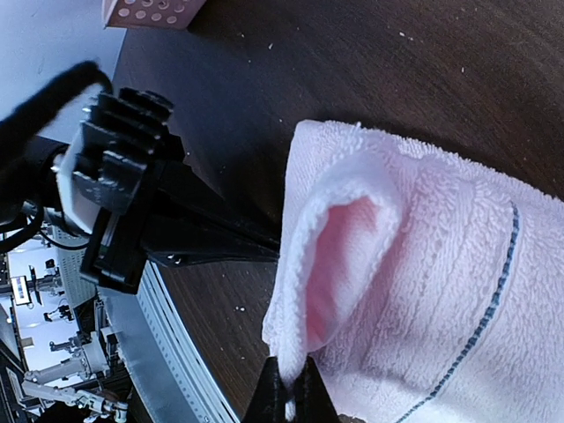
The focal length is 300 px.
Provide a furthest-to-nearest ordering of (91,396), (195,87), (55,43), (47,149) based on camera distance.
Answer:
(91,396) → (55,43) → (195,87) → (47,149)

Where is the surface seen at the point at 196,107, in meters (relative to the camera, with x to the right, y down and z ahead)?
(-0.078, -0.088, 0.241)

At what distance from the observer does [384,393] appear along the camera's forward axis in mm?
118

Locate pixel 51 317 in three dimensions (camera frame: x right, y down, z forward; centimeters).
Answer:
(-259.3, 119.3, 244.3)

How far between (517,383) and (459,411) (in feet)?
0.097

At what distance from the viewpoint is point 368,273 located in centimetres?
11.5

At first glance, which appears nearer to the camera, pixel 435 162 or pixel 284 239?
pixel 435 162

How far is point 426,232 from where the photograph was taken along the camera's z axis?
10.5cm

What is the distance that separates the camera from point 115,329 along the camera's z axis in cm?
64.8

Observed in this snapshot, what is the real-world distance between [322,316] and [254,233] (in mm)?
66

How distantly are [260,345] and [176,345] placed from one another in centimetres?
19.1

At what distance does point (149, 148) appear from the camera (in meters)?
0.080

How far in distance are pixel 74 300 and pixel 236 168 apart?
32.29 inches

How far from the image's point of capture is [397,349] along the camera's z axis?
0.368 ft

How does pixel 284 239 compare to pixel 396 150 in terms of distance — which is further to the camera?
pixel 284 239

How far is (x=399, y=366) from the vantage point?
0.112 metres

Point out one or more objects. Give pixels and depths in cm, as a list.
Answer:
- cloth (441,264): 10.2 cm

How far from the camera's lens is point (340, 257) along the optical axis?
120mm
